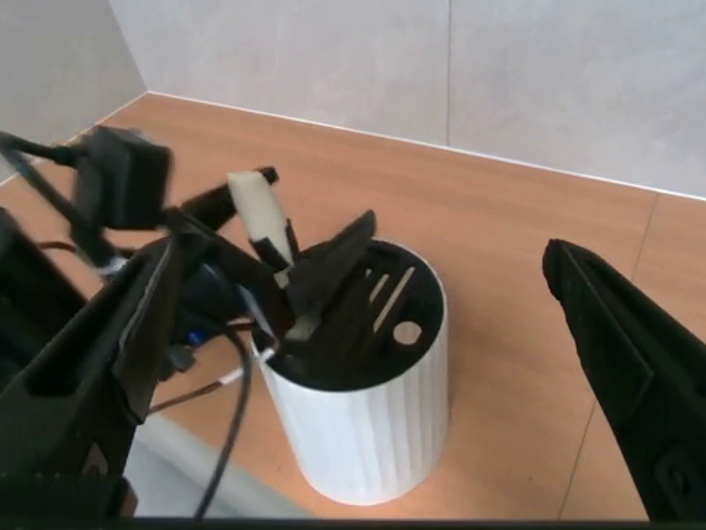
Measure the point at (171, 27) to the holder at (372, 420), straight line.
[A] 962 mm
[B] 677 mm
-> A
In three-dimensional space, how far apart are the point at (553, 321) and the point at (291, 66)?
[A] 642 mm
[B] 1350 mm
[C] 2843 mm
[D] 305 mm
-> A
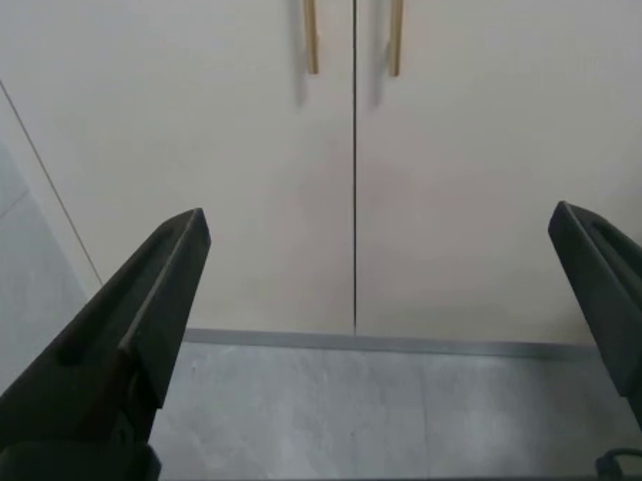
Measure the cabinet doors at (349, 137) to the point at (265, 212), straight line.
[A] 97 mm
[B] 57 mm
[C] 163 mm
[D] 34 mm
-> C
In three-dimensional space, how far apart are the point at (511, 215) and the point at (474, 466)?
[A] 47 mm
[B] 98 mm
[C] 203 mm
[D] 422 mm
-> D
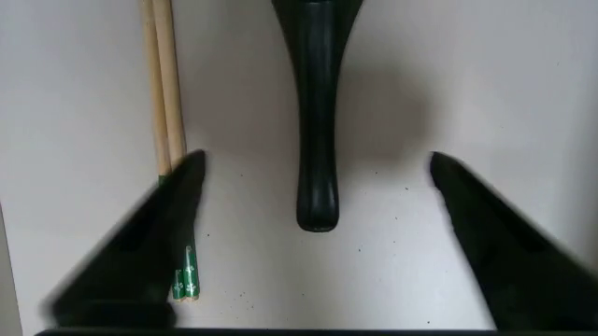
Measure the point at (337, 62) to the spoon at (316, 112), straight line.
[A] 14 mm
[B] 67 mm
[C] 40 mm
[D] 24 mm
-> D
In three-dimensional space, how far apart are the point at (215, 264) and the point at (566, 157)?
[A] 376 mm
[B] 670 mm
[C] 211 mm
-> C
